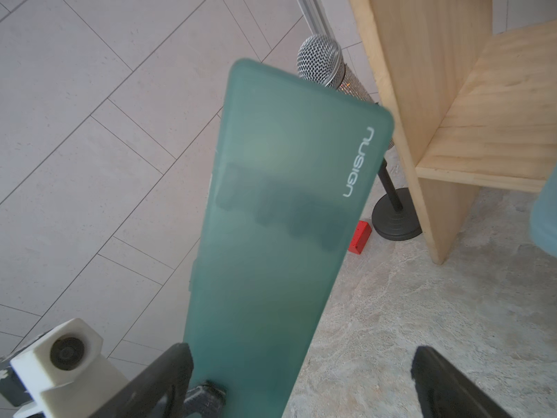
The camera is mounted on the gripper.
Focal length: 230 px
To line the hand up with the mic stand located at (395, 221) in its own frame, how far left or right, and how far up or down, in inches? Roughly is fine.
7 right, 5 down
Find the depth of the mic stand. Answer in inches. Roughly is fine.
18
